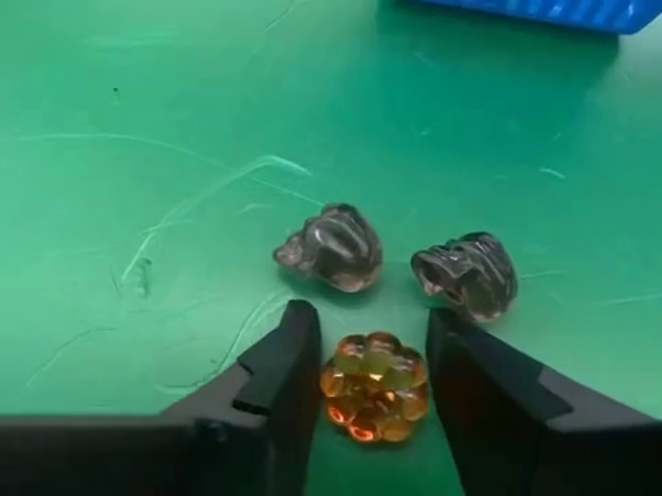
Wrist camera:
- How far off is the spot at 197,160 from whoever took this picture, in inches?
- about 4.7 in
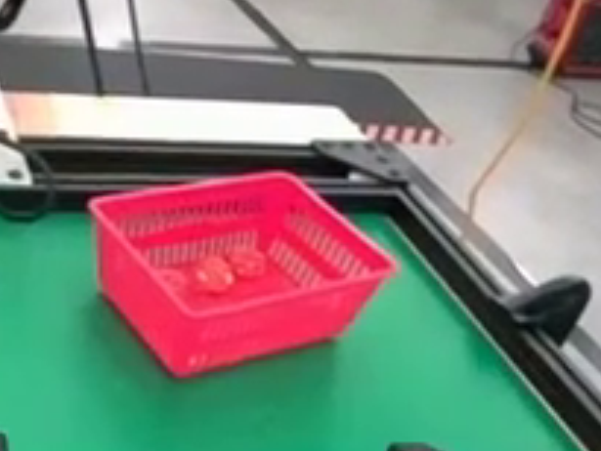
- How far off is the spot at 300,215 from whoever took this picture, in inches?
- about 24.8 in
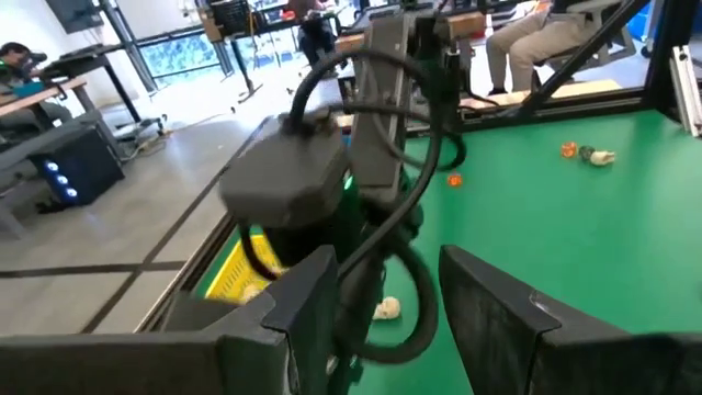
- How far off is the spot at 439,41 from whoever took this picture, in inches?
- about 14.3 in
